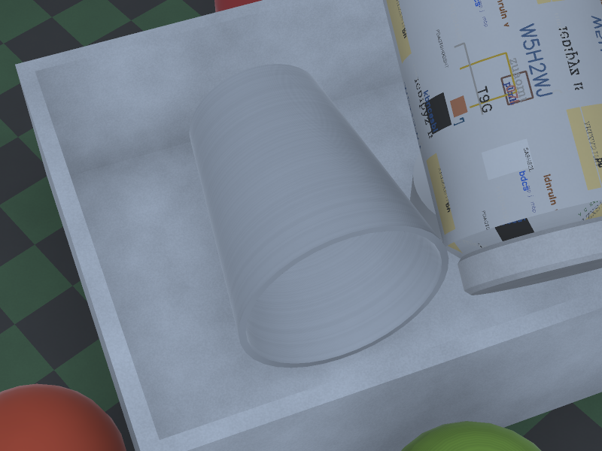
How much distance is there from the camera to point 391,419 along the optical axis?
420mm

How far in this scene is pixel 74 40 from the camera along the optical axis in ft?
1.98

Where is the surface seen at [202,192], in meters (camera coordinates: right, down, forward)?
(-0.047, -0.016, 0.538)

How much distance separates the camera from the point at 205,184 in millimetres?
472

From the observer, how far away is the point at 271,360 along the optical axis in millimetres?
462

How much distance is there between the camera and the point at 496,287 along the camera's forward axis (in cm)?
43.6

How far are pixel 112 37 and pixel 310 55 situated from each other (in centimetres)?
12.5

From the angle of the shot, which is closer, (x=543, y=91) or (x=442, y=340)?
(x=543, y=91)

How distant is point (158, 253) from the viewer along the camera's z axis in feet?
1.69

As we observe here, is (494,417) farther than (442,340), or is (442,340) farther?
(442,340)

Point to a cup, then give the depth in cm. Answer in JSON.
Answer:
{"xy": [299, 206], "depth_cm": 42.5}

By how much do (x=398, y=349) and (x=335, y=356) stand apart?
0.091 ft

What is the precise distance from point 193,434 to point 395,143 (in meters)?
0.22

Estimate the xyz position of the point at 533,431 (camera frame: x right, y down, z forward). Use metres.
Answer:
(0.095, 0.085, 0.465)

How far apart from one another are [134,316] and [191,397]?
0.05 metres

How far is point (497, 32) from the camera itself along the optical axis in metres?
0.41

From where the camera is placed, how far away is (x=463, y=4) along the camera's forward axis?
0.42 metres

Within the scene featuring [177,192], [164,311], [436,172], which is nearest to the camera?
[436,172]
